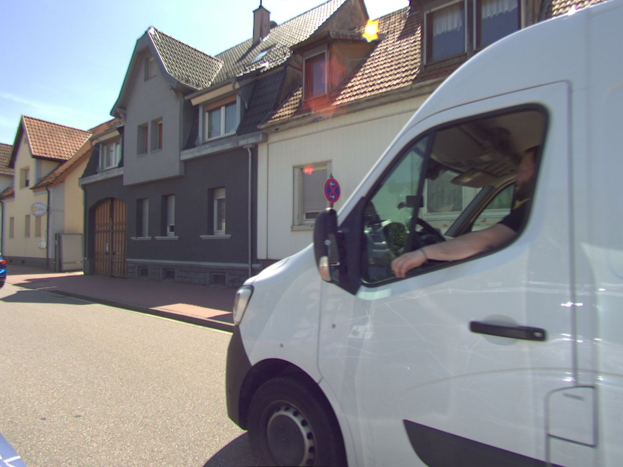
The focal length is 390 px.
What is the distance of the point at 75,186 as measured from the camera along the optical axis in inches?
843

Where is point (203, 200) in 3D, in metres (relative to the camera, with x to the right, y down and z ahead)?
(-3.64, -1.07, 12.73)

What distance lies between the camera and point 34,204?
2020cm

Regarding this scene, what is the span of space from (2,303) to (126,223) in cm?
671

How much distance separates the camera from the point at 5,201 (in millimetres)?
25625

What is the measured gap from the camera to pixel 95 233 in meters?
18.0

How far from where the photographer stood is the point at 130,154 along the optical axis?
1520 cm

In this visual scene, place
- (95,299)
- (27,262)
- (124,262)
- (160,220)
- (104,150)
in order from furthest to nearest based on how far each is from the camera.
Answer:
(27,262)
(104,150)
(124,262)
(160,220)
(95,299)

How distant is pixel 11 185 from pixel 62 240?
12484mm

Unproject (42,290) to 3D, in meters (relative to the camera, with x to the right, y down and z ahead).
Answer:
(-9.48, 1.93, 13.11)

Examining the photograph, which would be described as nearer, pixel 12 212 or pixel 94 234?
pixel 94 234

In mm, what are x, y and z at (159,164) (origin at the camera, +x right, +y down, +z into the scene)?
(-5595, -2476, 13926)

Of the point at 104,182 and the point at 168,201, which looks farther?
the point at 104,182

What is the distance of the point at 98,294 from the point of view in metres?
11.1

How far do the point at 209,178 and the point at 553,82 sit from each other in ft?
38.5

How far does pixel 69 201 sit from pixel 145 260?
394 inches

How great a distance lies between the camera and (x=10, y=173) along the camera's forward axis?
1096 inches

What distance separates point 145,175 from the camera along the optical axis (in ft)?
47.4

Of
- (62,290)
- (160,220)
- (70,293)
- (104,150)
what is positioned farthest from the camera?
(104,150)

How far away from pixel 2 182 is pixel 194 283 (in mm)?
24708

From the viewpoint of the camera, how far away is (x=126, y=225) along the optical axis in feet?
53.0

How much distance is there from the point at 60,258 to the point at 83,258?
4079 mm

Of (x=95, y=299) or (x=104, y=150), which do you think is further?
(x=104, y=150)
